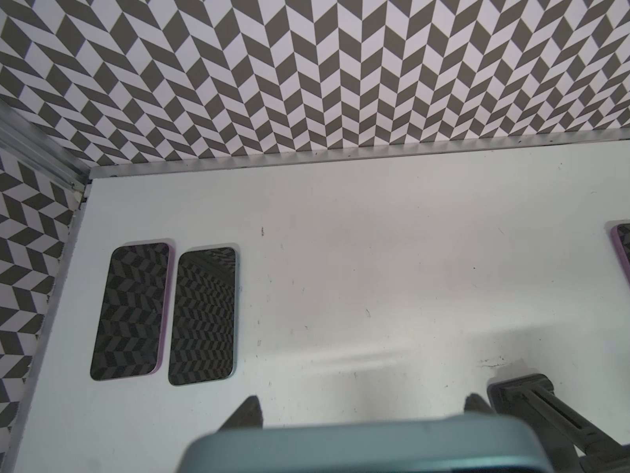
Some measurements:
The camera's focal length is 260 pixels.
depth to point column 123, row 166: 18 inches
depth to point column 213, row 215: 16 inches
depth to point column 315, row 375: 12 inches
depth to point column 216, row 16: 12 inches
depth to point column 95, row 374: 13 inches
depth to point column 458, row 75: 13 inches
